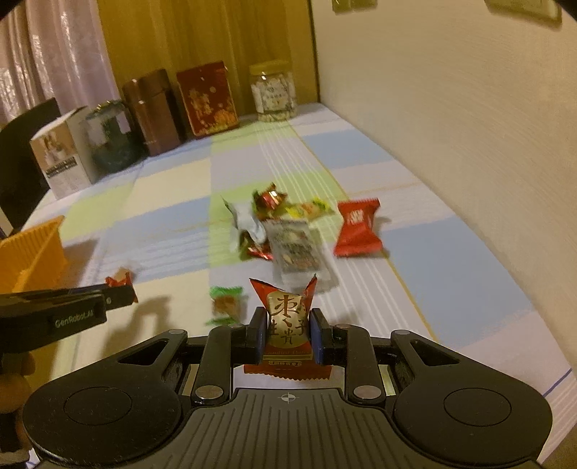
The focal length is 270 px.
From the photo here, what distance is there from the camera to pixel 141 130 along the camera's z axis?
0.512 meters

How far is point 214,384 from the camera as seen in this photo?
0.061m

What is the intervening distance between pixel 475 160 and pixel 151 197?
1.552 feet

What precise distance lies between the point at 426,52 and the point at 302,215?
264mm

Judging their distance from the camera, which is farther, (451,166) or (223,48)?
(223,48)

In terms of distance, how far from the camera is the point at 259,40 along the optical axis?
0.508 meters

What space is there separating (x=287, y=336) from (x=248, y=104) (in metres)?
0.654

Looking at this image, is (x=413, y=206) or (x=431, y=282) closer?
(x=431, y=282)

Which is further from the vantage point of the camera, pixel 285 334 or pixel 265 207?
pixel 265 207

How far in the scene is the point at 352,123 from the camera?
519 mm

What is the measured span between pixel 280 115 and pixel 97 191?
0.451m

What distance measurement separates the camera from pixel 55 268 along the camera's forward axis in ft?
0.951

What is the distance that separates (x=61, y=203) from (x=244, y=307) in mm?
599

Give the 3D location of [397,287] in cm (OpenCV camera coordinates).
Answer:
(10.0, 3.4, 22.9)

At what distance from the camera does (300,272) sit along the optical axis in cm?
22.7

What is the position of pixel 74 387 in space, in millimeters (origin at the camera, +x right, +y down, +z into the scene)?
(-54, 35, 46)

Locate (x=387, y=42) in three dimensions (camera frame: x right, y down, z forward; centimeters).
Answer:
(14.9, -30.6, 29.0)

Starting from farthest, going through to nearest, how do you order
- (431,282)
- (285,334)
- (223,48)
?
(223,48) → (431,282) → (285,334)

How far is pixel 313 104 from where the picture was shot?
0.636 meters

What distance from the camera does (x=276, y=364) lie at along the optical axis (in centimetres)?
12.7

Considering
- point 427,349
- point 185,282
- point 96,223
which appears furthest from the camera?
point 96,223

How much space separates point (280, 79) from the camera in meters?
0.508

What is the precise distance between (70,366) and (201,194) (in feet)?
0.981
